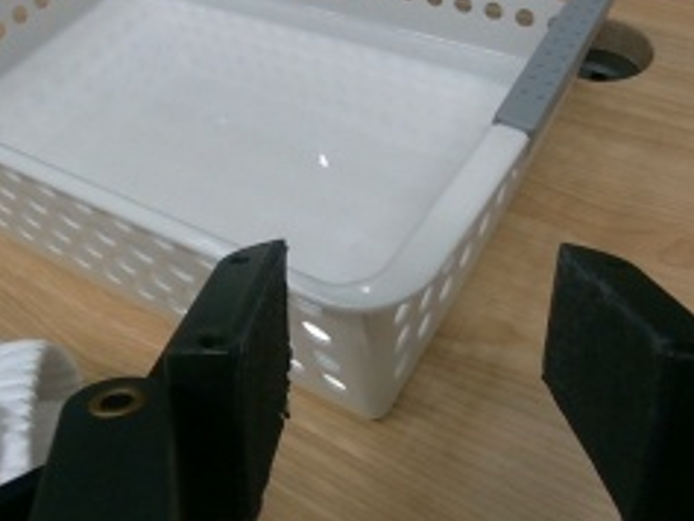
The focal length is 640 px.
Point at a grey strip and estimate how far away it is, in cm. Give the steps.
Location: (549, 71)
Endpoints: (542, 38), (582, 63)
Span in pixels = sqrt((582 - 542)**2 + (63 - 38)**2) = 47 px
Actual span ~ 1.3 cm
Depth = focal length * actual span / span in pixels = 640 * 1.3 / 47 = 17.7 cm
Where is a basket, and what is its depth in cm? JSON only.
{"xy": [200, 83], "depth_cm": 31.0}
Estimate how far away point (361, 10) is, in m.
0.32
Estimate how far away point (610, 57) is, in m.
0.33
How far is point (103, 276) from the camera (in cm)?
22.3
